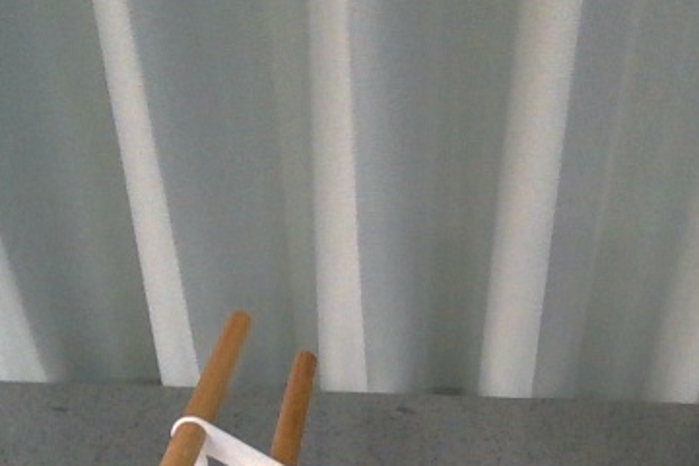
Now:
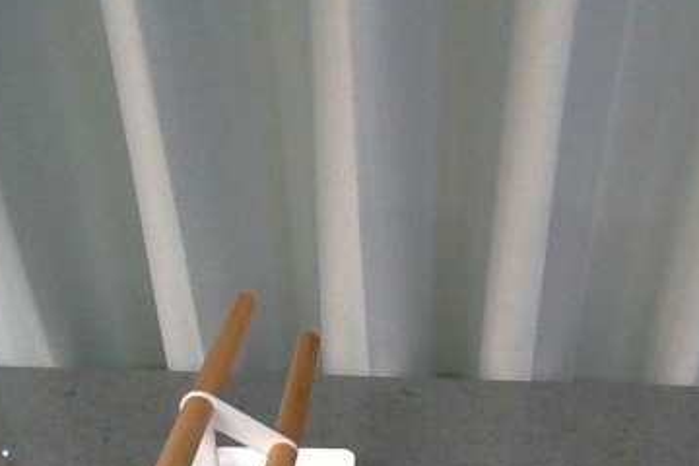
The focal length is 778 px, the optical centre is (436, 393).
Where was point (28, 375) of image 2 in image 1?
[18, 390]
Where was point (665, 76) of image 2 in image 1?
[670, 91]
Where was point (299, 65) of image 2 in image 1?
[297, 77]
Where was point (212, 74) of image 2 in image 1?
[208, 86]
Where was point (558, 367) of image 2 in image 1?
[559, 384]
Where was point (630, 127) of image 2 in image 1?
[634, 141]
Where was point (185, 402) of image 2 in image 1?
[177, 428]
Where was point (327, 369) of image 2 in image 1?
[324, 386]
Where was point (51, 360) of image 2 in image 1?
[43, 374]
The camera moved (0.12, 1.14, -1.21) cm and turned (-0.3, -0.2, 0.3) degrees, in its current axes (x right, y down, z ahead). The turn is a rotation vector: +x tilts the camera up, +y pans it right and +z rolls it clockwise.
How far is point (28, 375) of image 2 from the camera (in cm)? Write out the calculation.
Match in image 1: (18, 390)
Lens distortion: small
With the camera's turn undone = (18, 390) rotated by (0.3, 0.2, -0.3) degrees = (21, 388)
Shift in y = 388 - 375 = 13 px
Pixels from centre = 388 - 393 = -5 px
Depth = (focal length × move down - pixels from centre × move ahead) / shift = (778 × 1.14 - (-5) × (-1.21)) / 13 = (886.92 - 6.05) / 13 = 880.87 / 13 = 67.8 cm
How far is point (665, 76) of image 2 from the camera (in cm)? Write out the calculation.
Match in image 1: (670, 91)
Lens distortion: small
With the camera's turn undone = (670, 91) rotated by (0.3, 0.2, -0.3) degrees = (672, 85)
Shift in y = 85 - 76 = 9 px, too small to triangulate
Estimated depth ≈ 58.1 cm
